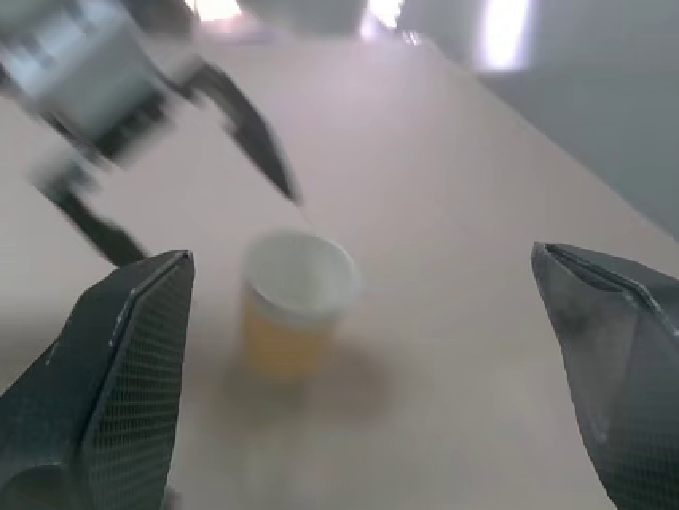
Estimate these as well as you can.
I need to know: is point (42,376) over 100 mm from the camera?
no
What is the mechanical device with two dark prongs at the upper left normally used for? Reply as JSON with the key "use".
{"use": "gripping and picking up objects"}
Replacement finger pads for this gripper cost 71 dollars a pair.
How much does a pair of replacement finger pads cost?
A pair of replacement finger pads costs 71 dollars.
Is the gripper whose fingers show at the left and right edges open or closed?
It is open.
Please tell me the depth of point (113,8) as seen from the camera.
236 mm
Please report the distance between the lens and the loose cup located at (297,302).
385 mm
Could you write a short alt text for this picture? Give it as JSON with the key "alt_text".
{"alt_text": "A blurry wrist-camera view of a white-topped, yellow-orange container on a pale table, with a second robot gripper nearby"}
